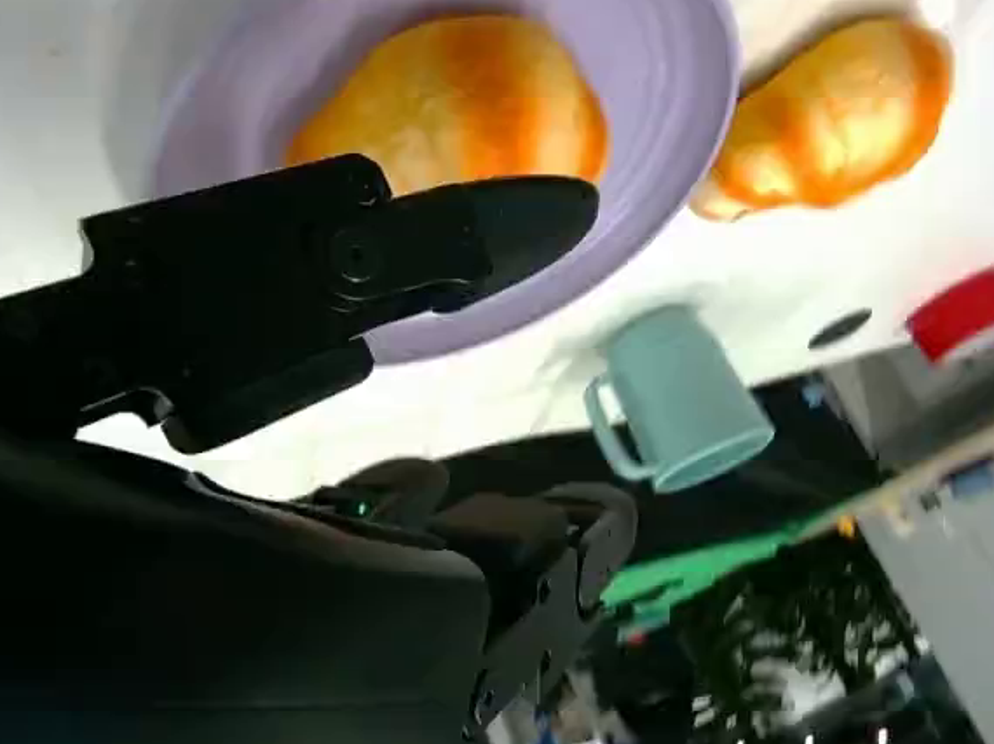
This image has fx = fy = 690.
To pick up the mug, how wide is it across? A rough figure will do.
10 centimeters
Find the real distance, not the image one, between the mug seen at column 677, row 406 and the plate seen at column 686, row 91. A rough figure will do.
20 centimeters
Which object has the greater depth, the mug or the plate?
the mug
